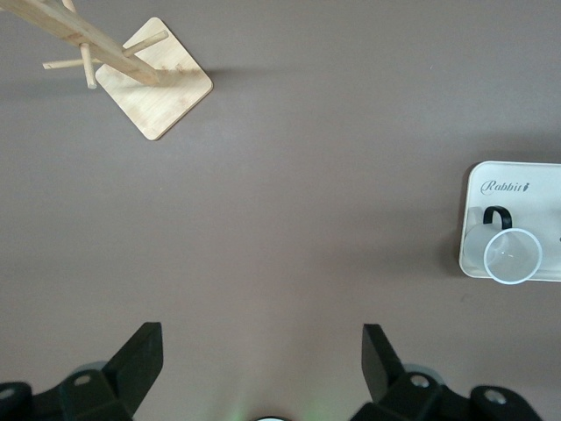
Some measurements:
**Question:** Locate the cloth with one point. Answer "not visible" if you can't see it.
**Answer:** not visible

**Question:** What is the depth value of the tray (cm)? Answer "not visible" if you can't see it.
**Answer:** 63.6

